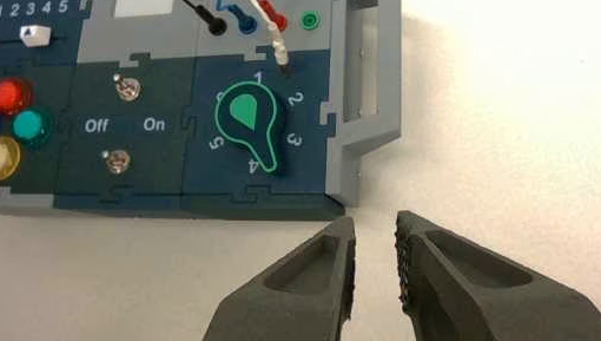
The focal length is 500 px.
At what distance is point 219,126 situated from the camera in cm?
32.7

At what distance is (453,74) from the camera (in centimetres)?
39.9

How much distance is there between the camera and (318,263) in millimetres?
101

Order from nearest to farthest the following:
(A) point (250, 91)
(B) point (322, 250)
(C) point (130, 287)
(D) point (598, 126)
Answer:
(B) point (322, 250) < (A) point (250, 91) < (D) point (598, 126) < (C) point (130, 287)

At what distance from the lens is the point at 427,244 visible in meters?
0.108

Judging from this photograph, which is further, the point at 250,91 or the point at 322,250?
the point at 250,91

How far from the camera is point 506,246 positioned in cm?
36.5

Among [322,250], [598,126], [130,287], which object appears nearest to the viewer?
[322,250]

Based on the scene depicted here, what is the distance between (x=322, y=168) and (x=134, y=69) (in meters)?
0.164

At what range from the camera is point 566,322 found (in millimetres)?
74

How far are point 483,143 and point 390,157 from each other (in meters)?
0.074

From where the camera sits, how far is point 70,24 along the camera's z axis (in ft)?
1.323

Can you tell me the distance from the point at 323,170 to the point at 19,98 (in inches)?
9.53

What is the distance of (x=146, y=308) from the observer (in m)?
0.436

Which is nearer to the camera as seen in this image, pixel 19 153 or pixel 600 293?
pixel 600 293

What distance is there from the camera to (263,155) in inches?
12.36

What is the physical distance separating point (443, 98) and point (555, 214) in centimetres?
12.3

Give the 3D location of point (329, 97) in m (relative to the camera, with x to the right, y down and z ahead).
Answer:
(0.020, -0.049, 0.331)

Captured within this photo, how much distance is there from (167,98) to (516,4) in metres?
0.289

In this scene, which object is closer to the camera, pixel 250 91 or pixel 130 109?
pixel 250 91

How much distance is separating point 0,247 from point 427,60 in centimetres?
41.8

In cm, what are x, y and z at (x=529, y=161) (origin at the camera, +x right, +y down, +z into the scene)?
(17.6, -0.7, 37.1)

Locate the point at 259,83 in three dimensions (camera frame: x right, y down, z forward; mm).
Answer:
(-27, -61, 348)
